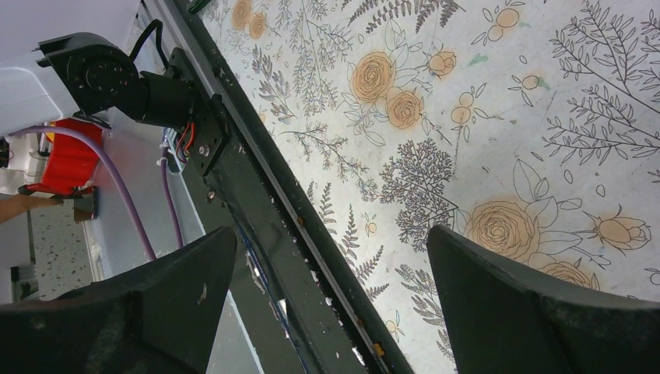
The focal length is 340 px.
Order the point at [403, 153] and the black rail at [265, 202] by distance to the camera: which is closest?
point at [403, 153]
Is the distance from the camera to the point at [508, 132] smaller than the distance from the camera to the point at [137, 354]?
no
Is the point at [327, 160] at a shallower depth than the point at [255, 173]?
yes
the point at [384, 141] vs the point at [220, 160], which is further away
point at [220, 160]
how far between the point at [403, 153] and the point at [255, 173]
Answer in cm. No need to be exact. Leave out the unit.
17
